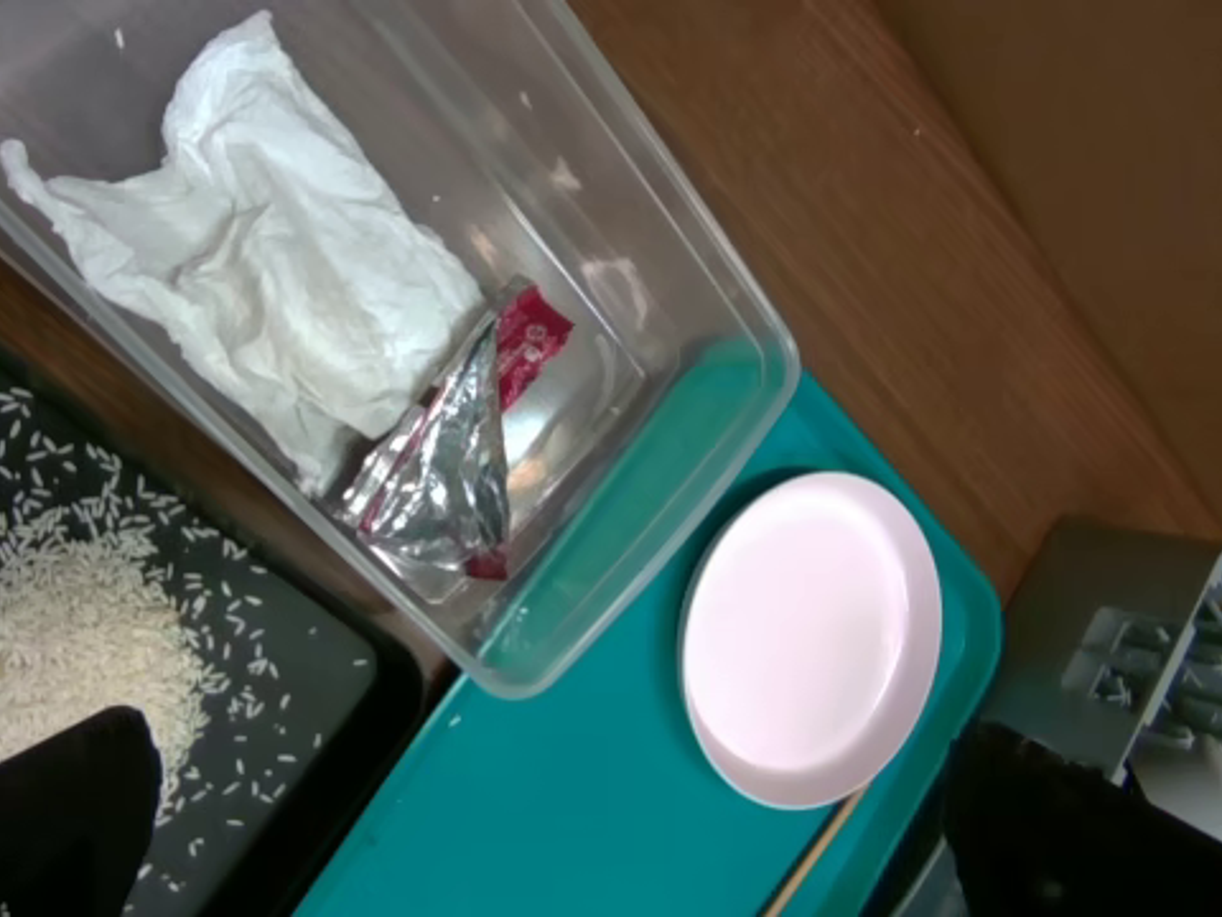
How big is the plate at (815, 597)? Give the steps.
Actual size: about 18.7 cm
Edge pixels: (785, 805), (837, 475)
Size in the image = sqrt((837 - 785)^2 + (805 - 475)^2) = 334 px
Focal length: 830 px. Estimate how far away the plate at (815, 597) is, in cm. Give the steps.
Distance = focal length * actual size / size in the image = 830 * 18.7 / 334 = 46.5 cm
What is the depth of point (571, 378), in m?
0.40
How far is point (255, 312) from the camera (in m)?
0.31
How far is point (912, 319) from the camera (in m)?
0.51
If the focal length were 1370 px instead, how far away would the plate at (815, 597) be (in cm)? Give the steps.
Distance = focal length * actual size / size in the image = 1370 * 18.7 / 334 = 76.7 cm
